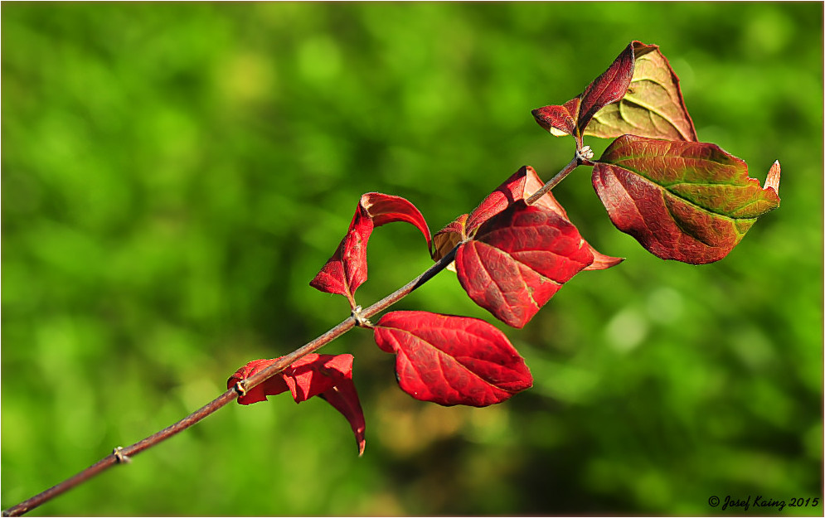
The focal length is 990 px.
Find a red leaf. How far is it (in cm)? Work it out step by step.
Position in the image: (681, 196)
Opposite edges: (594, 176), (776, 206)
Span in pixels = √((776 - 594)² + (206 - 176)²) = 184 px
Real span ≈ 4.5 cm
Depth = focal length · real span / span in pixels = 990 · 4.5 / 184 = 24.2 cm
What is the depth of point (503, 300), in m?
0.23
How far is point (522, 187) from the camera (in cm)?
26.3
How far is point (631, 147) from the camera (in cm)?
24.4
